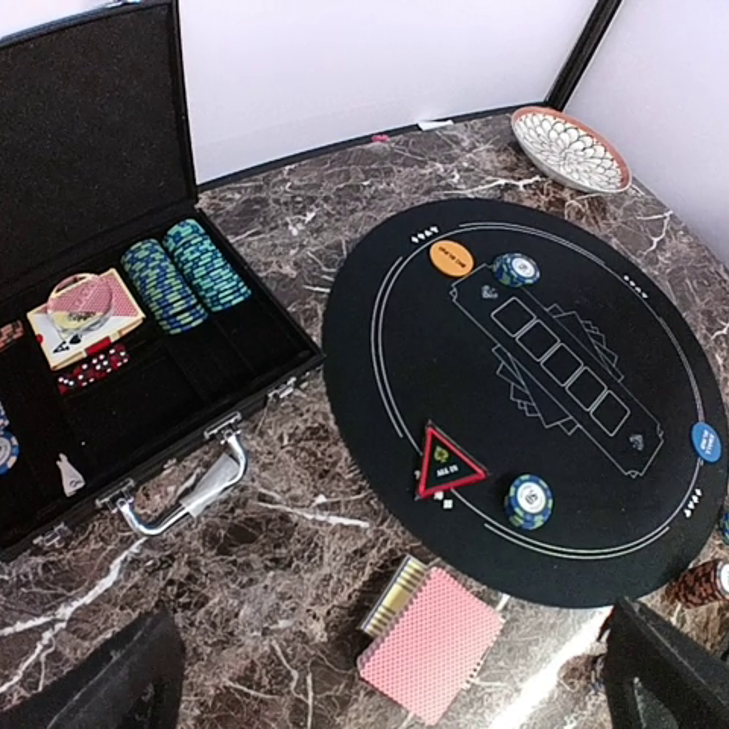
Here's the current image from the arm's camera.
Q: Give me the depth of the marble at pixel [268, 583].
(a) 7 inches
(b) 14 inches
(c) 4 inches
A: (b) 14 inches
Q: how far do the fingers have to go forward to get to the black case at pixel [52, 151]
(a) 40 inches
(b) 12 inches
(c) 18 inches
(d) 27 inches
A: (b) 12 inches
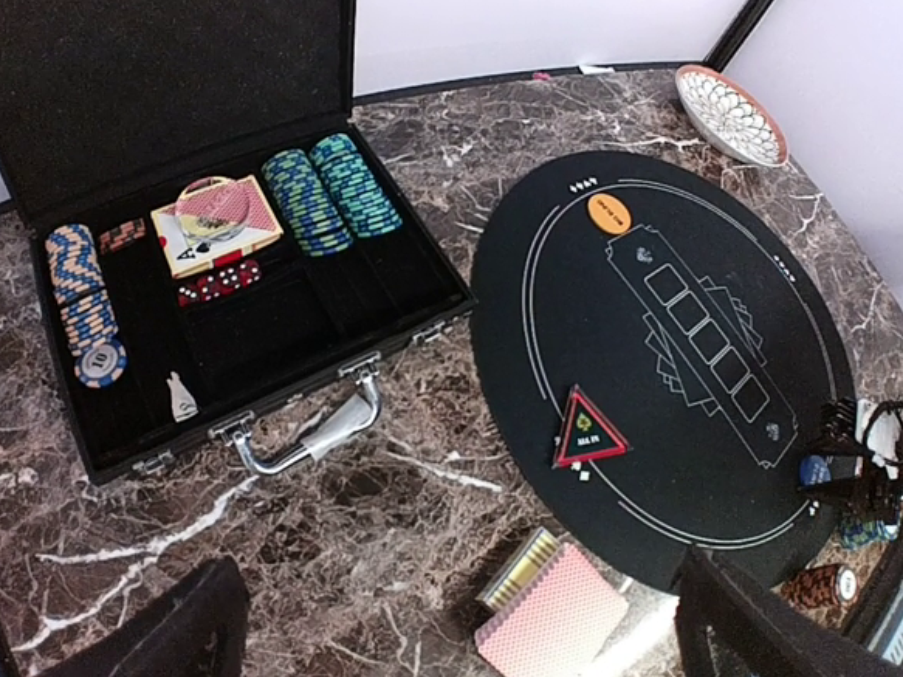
Q: Give me the depth of the black case at pixel [141, 65].
(a) 3 inches
(b) 12 inches
(c) 6 inches
(d) 25 inches
A: (b) 12 inches
Q: how far do the fingers have to go forward to get to the marble at pixel [367, 547]
(a) 7 inches
(b) 16 inches
(c) 10 inches
A: (a) 7 inches
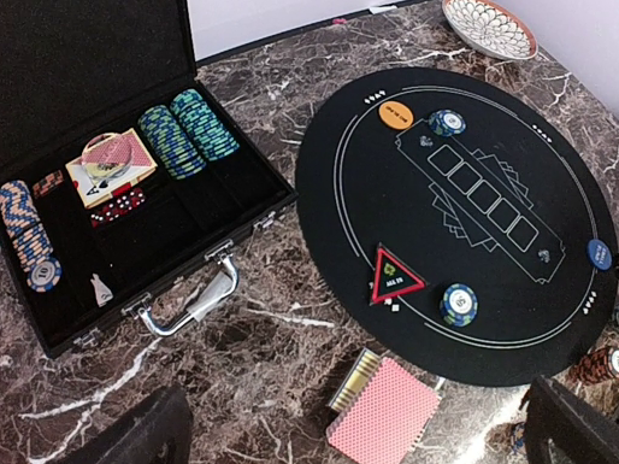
Q: Give me the depth of the marble at pixel [258, 370].
(a) 28 inches
(b) 14 inches
A: (b) 14 inches
Q: how far do the fingers have to go forward to get to the black case at pixel [84, 45]
(a) 5 inches
(b) 13 inches
(c) 8 inches
A: (b) 13 inches
